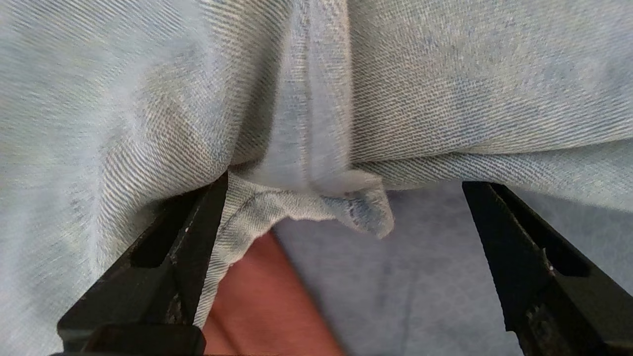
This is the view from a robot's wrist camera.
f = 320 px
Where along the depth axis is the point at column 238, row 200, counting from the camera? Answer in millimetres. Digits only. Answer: 110
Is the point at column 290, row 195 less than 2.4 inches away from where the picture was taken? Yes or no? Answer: no
